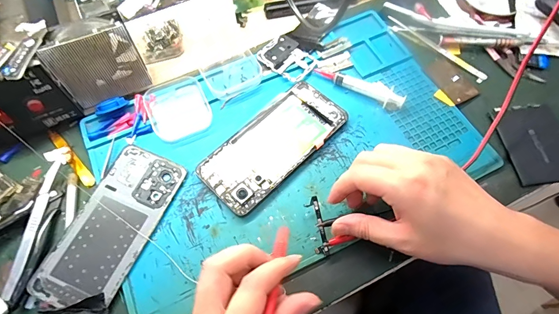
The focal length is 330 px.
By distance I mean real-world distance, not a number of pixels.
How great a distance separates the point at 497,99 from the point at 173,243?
1.203 ft

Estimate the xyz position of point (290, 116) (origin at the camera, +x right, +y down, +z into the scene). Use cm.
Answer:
(1.2, -4.3, 36.0)

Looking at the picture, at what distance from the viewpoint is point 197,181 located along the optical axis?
333 millimetres

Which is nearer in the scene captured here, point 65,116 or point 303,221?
point 303,221

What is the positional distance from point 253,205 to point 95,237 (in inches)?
5.82

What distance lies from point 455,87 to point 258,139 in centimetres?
22.6

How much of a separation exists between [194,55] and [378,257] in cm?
31.6

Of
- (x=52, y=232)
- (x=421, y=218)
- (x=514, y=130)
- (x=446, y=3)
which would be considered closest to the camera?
(x=421, y=218)

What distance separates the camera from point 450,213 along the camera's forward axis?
0.231m

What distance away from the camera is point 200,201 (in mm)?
323

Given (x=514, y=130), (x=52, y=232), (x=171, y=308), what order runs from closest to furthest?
(x=171, y=308)
(x=52, y=232)
(x=514, y=130)

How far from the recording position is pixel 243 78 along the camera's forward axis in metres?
0.385

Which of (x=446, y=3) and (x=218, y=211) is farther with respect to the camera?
(x=446, y=3)

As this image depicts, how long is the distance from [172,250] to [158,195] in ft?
0.187

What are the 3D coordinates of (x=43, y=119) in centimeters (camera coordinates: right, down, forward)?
(-24.3, -3.7, 34.5)

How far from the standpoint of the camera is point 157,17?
0.443m

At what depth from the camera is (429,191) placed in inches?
9.25

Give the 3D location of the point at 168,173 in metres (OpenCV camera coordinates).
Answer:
(-0.112, 0.017, 0.334)

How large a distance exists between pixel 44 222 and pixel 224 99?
21.4cm

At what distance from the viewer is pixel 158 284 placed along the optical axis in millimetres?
287

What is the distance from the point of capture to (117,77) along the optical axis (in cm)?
36.9

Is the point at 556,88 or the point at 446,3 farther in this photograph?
the point at 446,3

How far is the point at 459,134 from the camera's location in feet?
1.135
